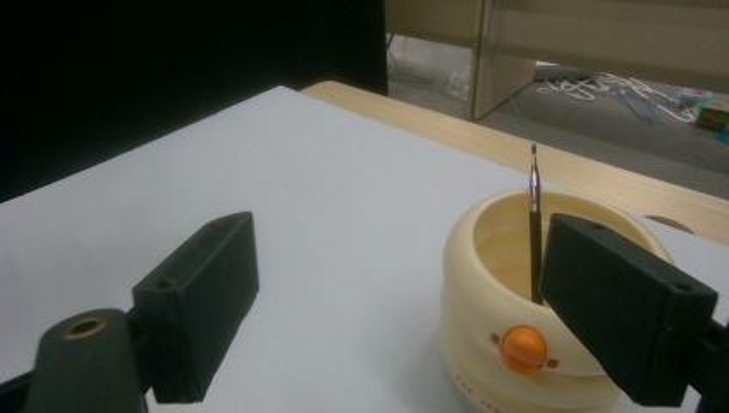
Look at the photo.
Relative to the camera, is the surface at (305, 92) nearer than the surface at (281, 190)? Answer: No
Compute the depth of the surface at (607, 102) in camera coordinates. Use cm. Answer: 191.1 cm
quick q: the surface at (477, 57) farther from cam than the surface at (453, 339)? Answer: Yes
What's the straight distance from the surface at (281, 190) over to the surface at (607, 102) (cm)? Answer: 208.7 cm
